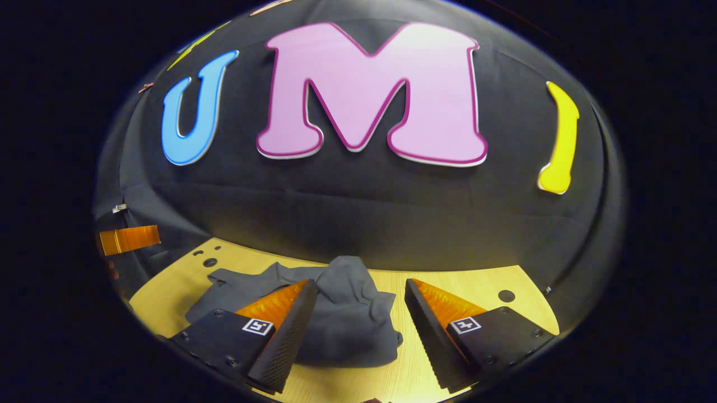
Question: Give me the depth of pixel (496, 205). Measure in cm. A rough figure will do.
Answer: About 27 cm.

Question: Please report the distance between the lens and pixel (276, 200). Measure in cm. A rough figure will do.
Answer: About 32 cm.

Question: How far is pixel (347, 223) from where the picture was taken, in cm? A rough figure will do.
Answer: About 34 cm.

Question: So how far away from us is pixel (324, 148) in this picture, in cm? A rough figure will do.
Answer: About 25 cm.

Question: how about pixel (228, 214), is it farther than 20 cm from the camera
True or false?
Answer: True.

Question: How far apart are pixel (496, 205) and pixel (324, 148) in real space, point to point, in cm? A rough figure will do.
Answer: About 32 cm.

